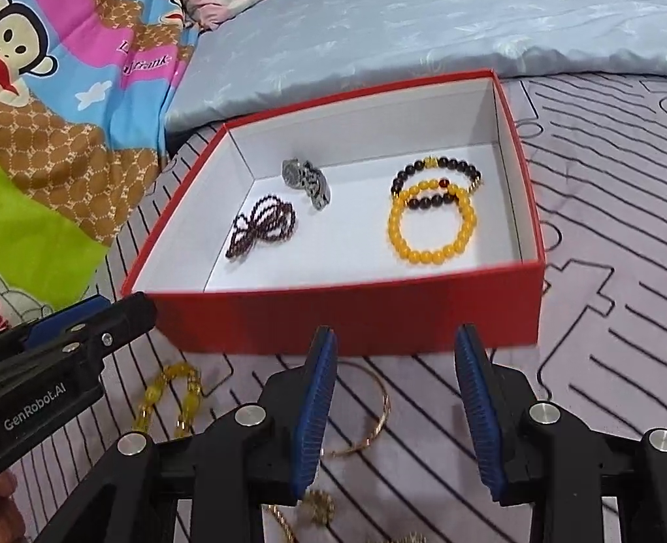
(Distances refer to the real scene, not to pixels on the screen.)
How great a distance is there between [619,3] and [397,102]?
1.299 feet

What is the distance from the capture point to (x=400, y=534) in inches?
6.10

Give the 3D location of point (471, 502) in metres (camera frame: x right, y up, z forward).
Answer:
(0.057, -0.105, 0.153)

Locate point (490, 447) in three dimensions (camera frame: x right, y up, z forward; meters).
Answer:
(0.031, -0.037, 0.074)

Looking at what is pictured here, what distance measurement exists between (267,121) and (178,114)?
242 millimetres

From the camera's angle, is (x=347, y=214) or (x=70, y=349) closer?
(x=70, y=349)

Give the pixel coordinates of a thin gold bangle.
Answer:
(371, 420)

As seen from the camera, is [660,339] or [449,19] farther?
[449,19]

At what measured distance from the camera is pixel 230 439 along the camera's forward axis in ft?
0.25

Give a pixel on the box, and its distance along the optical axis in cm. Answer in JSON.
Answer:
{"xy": [368, 316], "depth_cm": 18.2}

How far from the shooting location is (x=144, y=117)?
49.7 cm

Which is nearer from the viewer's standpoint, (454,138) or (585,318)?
(585,318)

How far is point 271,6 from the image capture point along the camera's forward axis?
2.500 feet

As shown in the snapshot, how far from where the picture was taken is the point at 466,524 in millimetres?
147

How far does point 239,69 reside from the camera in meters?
0.51

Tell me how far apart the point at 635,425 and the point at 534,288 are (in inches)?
3.44

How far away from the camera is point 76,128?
0.46 meters

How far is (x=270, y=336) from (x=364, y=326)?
0.188 feet

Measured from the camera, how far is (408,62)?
36.7 centimetres
